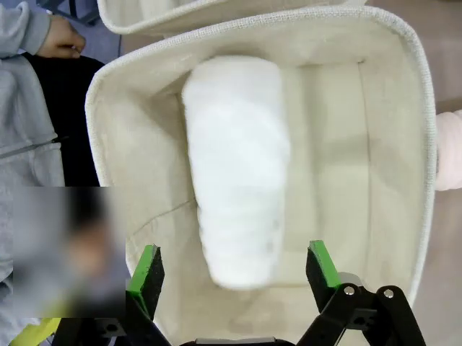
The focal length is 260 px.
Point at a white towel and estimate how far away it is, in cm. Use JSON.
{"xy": [238, 166], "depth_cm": 21.4}
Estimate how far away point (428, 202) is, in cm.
12.3
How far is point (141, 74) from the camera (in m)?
0.178
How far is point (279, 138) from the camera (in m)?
0.210
